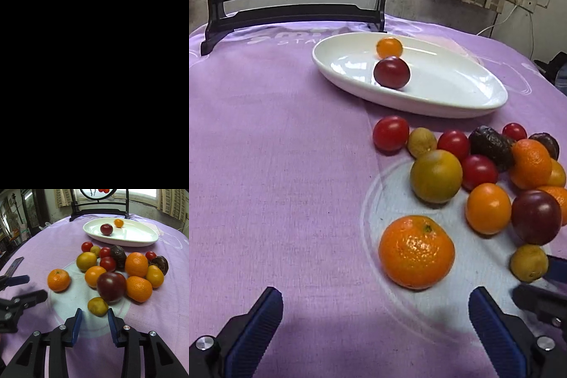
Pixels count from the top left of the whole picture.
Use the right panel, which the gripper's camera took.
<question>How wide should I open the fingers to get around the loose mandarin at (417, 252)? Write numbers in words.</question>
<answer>Four centimetres</answer>
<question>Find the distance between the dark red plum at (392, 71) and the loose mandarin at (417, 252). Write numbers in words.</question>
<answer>Twenty-one centimetres</answer>
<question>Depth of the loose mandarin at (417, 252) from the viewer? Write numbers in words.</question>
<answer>Thirteen centimetres</answer>
